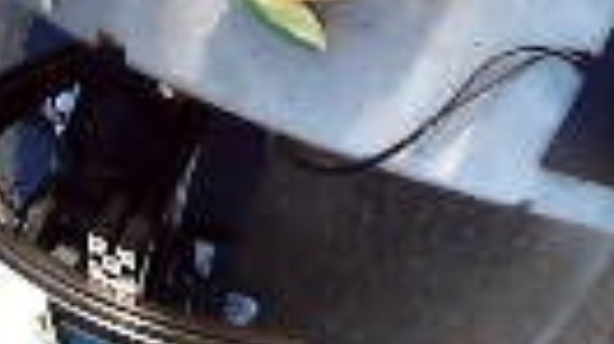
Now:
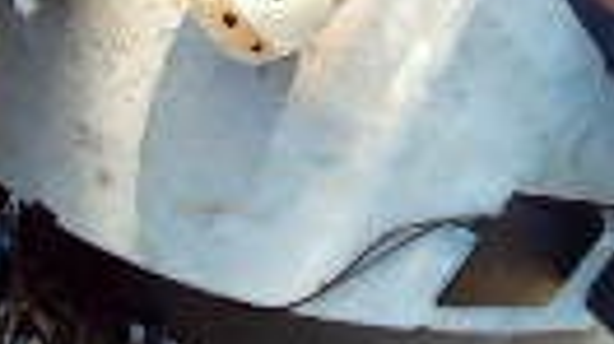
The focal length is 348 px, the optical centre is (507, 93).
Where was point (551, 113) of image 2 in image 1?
out of view
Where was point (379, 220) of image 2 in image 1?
[484, 41]
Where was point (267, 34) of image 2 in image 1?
out of view
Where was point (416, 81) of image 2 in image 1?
out of view
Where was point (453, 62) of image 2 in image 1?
out of view
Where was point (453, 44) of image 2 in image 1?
out of view
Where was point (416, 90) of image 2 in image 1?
out of view
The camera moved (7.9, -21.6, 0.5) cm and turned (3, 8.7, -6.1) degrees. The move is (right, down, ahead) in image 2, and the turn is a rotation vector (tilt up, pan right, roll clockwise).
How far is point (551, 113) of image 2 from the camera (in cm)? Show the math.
Same point in image 1: out of view, so can't triangulate
Estimated depth ≈ 55.8 cm
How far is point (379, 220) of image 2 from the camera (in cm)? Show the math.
Same point in image 1: (484, 41)
Lens distortion: too large to triangulate
Estimated depth ≈ 42.7 cm
